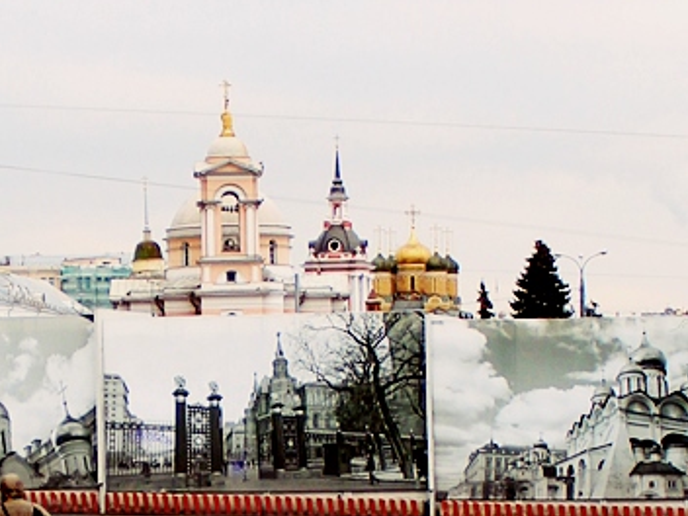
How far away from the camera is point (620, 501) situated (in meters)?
41.1

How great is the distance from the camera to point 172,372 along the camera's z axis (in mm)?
43857

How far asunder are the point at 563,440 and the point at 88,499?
36.3 feet

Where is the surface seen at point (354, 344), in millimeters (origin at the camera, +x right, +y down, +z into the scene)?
(243, 1975, 43342)

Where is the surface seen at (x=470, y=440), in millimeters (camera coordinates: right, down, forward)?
(2786, 4041, 42216)

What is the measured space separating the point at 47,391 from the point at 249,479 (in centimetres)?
522

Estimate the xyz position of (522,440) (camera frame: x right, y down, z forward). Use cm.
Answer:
(393, 402, 4198)

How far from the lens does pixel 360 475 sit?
43.0m

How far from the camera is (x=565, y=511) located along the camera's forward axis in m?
41.4

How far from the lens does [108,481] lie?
4391 centimetres

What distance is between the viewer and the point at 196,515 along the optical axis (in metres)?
43.4

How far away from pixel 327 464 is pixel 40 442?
684cm

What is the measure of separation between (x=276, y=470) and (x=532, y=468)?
19.2 ft

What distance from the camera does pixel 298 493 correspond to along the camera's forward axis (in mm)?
42999

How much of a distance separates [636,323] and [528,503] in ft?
15.0

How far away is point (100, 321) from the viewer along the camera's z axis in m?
44.1

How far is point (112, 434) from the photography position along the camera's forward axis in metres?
44.0

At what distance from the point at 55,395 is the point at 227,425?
4173 millimetres
